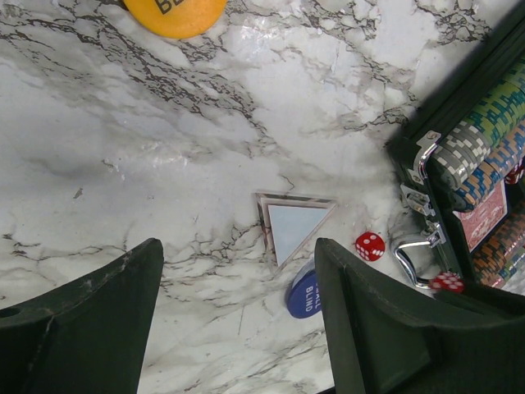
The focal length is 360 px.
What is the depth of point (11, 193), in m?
0.154
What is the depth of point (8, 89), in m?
0.137
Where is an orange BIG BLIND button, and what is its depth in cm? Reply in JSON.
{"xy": [175, 18], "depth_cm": 15.0}
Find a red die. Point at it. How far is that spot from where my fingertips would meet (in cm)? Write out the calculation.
Where the fingertips would meet: at (240, 246), depth ≈ 14.9 cm
Red die: at (368, 242), depth ≈ 29.1 cm
Forward = object depth − fingertip depth = 29.1 − 14.9 = 14.2 cm
Right of the fingertips ≈ 9.8 cm
Down from the fingertips ≈ 1.5 cm
Distance = √(forward² + right² + down²) = √(14.2² + 9.8² + 1.5²) = 17.3 cm
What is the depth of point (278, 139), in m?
0.212
